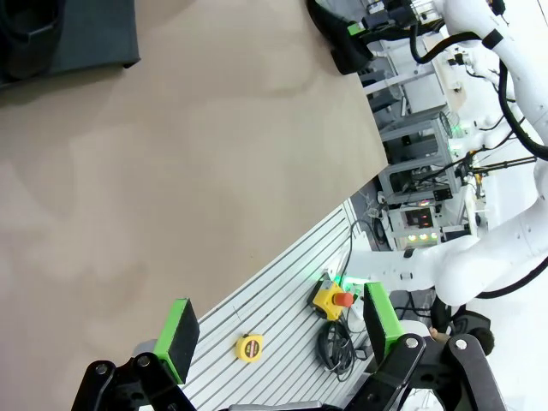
farther one between the surface at (x=266, y=54) and the surface at (x=498, y=318):
the surface at (x=498, y=318)
sensor-to-surface at (x=92, y=168) distance:
13 inches
point-to-point distance the surface at (x=15, y=129)–the surface at (x=498, y=318):
144 inches
the surface at (x=326, y=126) → the surface at (x=169, y=195) length:
17 inches
